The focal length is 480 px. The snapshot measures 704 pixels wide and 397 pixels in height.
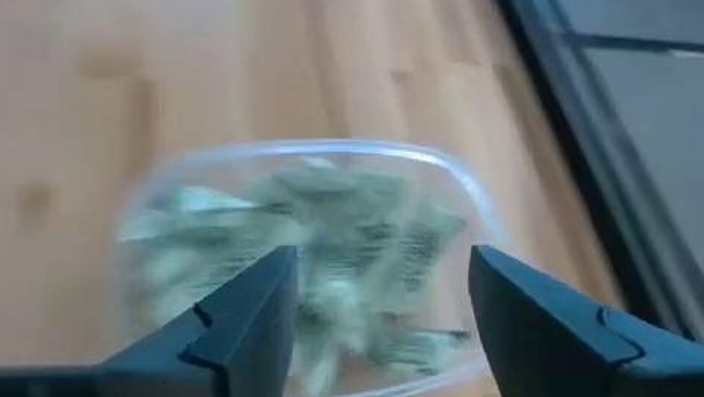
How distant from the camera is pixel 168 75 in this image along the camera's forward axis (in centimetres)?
24.9

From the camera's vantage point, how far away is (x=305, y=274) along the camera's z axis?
0.176 m

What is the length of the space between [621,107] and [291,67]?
5.581ft

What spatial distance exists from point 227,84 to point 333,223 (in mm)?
113

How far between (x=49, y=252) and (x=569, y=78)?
29.9cm

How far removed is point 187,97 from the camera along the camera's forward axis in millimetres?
246

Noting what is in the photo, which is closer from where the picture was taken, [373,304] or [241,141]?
[373,304]

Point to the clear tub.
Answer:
(306,274)

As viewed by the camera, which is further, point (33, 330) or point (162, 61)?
point (162, 61)

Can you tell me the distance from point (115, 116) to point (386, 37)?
166 millimetres

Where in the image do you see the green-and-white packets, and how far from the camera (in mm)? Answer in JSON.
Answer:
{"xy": [323, 243], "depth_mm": 185}

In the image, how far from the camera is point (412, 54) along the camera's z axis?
30.3cm

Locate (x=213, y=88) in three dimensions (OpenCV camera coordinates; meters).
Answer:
(-0.073, -0.058, 0.252)

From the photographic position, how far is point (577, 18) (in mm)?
1849

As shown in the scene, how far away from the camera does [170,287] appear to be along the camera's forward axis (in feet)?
0.525

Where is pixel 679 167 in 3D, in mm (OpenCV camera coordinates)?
(1074, -102, 1577)

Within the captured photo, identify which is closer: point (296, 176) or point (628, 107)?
point (296, 176)

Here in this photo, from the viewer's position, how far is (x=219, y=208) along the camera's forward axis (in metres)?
0.178

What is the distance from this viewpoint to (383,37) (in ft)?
0.995
